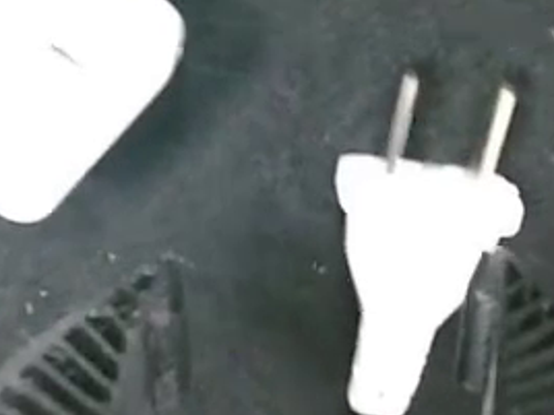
Q1. Say how far the loose plug @ 414,242 is from the spot at 11,79. [cm]
A1. 5.9

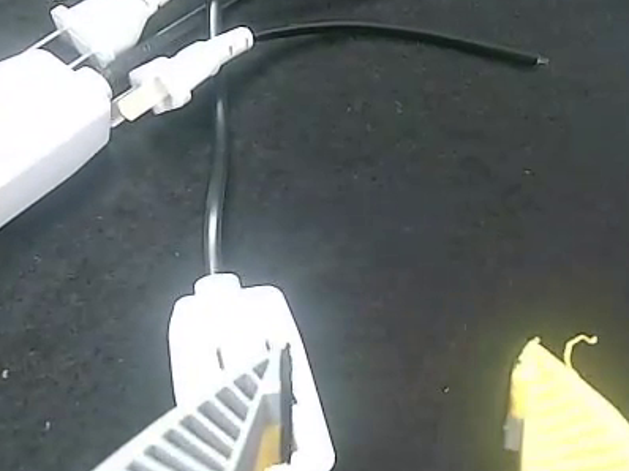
Q2. Say how far the small white corded socket @ 222,339 is from the spot at 448,367. [cm]
A2. 7.2

